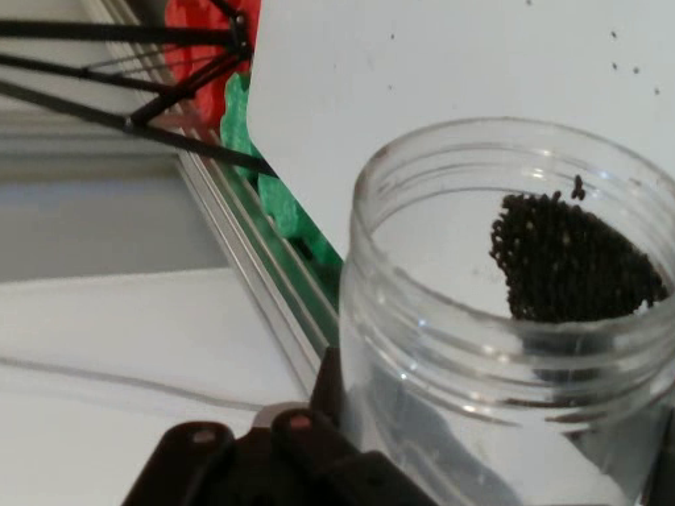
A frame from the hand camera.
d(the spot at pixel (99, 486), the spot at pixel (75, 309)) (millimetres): 234
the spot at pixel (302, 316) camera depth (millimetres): 794
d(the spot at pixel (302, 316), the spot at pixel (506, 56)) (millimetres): 394
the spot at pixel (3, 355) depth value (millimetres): 771
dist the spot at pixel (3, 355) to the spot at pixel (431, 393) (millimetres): 725
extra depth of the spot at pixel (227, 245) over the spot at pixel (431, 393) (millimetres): 817
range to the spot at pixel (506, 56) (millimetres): 470
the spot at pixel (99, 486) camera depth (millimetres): 677
